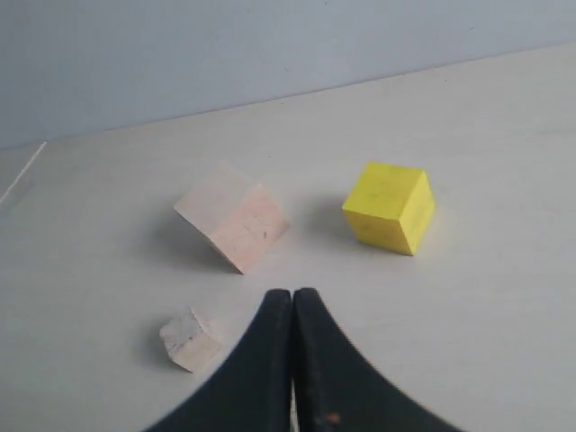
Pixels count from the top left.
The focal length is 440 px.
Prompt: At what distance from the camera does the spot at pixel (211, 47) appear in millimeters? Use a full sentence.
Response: The picture puts the spot at pixel (211, 47) at a depth of 664 mm.

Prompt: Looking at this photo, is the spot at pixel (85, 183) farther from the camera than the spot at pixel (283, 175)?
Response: yes

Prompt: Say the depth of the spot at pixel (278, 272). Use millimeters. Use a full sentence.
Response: The distance between the lens and the spot at pixel (278, 272) is 490 mm.

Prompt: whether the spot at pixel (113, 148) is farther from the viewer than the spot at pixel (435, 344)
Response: yes

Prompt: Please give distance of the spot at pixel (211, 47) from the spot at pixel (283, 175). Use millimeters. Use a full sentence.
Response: The real-world distance between the spot at pixel (211, 47) and the spot at pixel (283, 175) is approximately 233 mm.

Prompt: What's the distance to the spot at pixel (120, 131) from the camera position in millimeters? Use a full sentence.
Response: In camera coordinates, the spot at pixel (120, 131) has a depth of 875 mm.

